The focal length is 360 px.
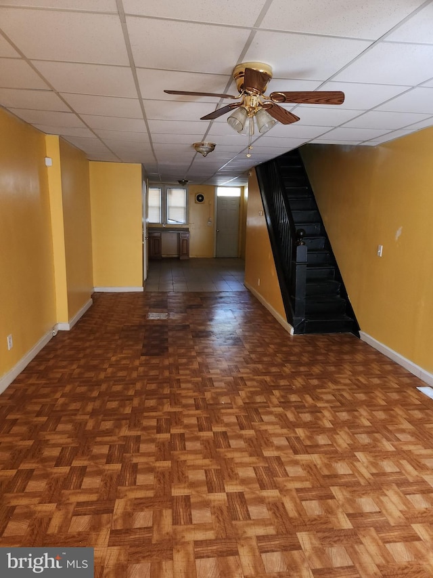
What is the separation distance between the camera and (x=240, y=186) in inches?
458

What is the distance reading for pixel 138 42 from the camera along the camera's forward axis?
186 cm

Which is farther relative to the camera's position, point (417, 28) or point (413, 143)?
point (413, 143)

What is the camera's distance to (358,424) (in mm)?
2689

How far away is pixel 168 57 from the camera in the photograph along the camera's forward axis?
202cm

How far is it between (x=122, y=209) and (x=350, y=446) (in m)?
5.61

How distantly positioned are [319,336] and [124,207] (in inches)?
166

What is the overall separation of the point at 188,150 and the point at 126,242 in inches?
100

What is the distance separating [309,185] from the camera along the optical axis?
629cm

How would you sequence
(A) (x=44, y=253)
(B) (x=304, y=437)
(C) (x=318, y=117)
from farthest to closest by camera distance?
(A) (x=44, y=253), (C) (x=318, y=117), (B) (x=304, y=437)

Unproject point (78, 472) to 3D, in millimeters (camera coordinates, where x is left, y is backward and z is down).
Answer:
(813, -2119, 1077)

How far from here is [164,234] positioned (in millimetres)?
11430

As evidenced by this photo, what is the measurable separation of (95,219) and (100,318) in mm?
2259

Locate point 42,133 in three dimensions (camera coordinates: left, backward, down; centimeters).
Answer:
(195, -405, -175)

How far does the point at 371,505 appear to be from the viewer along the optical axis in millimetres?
1938

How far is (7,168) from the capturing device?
3.21 meters

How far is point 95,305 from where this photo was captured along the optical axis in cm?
593

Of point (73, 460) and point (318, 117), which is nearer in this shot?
point (73, 460)

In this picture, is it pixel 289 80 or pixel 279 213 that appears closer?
pixel 289 80

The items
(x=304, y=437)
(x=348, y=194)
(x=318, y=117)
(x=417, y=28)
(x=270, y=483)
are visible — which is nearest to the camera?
(x=417, y=28)

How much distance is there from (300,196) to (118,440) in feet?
16.2

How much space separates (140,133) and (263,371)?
2.83 meters

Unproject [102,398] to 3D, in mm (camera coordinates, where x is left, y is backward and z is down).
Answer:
(939, -2971, 903)
